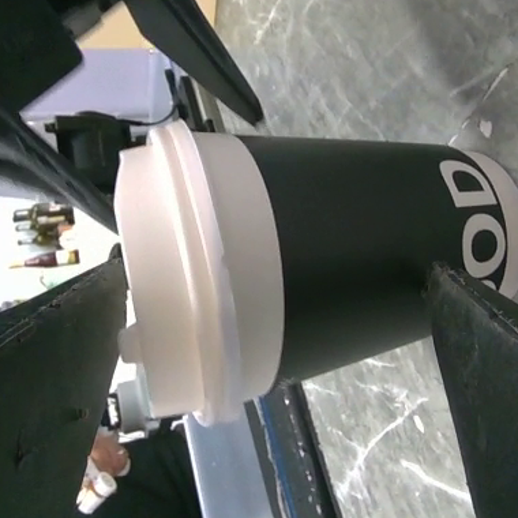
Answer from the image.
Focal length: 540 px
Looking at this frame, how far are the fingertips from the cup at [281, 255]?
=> 1.9 centimetres.
